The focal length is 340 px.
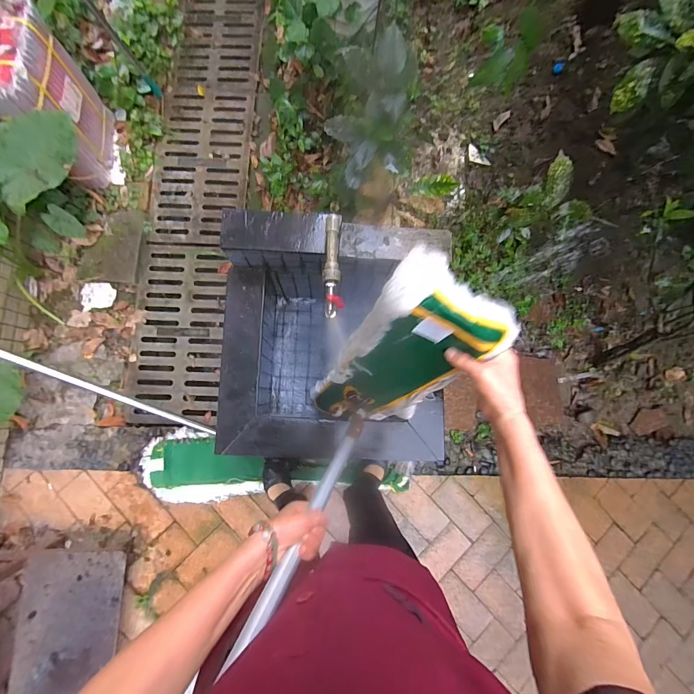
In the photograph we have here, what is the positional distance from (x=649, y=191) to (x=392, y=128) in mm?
1357

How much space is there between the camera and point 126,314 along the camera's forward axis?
4.186ft

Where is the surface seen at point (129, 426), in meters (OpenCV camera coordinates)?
(-0.780, 0.286, 1.231)

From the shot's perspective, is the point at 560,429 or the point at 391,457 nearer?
the point at 560,429

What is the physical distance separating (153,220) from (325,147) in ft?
2.409

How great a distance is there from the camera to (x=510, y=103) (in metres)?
1.495

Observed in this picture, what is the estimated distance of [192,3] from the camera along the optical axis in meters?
1.447

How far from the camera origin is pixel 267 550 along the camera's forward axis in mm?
414

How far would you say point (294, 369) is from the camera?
126.2cm

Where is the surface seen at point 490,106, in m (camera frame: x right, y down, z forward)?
(0.625, -1.046, 1.490)

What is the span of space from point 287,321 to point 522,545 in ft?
3.413

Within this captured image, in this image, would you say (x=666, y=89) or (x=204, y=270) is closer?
(x=666, y=89)

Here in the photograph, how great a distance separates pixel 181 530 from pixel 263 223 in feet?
3.401

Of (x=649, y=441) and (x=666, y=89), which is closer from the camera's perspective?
(x=666, y=89)

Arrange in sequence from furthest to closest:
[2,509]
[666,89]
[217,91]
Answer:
[217,91], [2,509], [666,89]

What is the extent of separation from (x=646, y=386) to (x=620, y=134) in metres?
1.037

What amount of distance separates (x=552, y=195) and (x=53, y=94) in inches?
59.29

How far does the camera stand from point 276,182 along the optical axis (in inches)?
51.40

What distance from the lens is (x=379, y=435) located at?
158.5 cm

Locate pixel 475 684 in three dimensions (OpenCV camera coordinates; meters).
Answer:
(0.095, 0.249, 0.253)

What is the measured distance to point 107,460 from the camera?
46.47 inches

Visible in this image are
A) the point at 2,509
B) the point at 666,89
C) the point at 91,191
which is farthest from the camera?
the point at 91,191

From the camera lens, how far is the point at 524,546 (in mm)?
364
